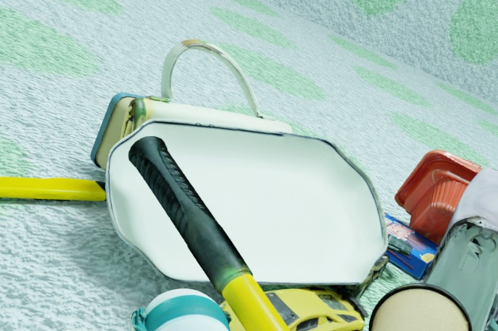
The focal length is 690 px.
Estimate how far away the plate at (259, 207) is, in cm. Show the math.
Opposite edges: (106, 199), (382, 210)
True span ≈ 25.1 cm
Span in pixels = √((382 − 106)² + (210 − 199)²) = 276 px
Depth = focal length × true span ÷ span in pixels = 690 × 25.1 ÷ 276 = 62.8 cm
